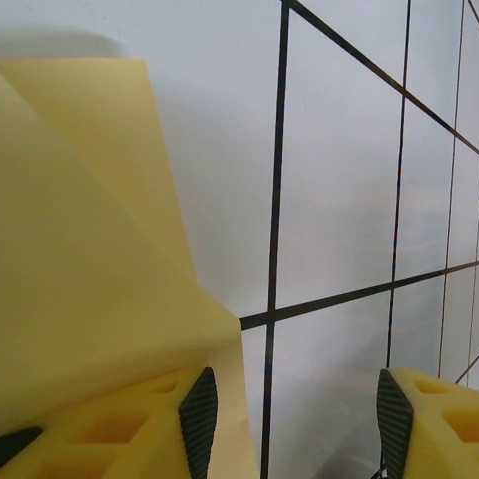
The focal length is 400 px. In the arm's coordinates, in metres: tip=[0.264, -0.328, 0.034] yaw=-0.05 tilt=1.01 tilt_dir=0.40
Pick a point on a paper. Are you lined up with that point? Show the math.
Paper: at (91, 304)
Going straight down, the gripper lands at: (221, 361)
Gap right in the image ~ -0.035 m
Gap up in the image ~ 0.022 m
Image right, in the arm's axes = (cos(yaw), sin(yaw)) = (cos(-0.05), sin(-0.05)) = (0.999, -0.050)
Image up, in the arm's axes = (-sin(yaw), cos(yaw)) = (0.050, 0.999)
Move = gap right * image right + gap up * image up = -0.035 * (0.999, -0.050) + 0.022 * (0.050, 0.999) = (-0.034, 0.024) m
Goal = tip + move = (0.264, -0.328) + (-0.034, 0.024) = (0.230, -0.304) m
Length of the move = sqrt((-0.034)**2 + 0.024**2) = 0.042 m
Lined up (within 0.02 m)? 0.042 >= 0.02, so no
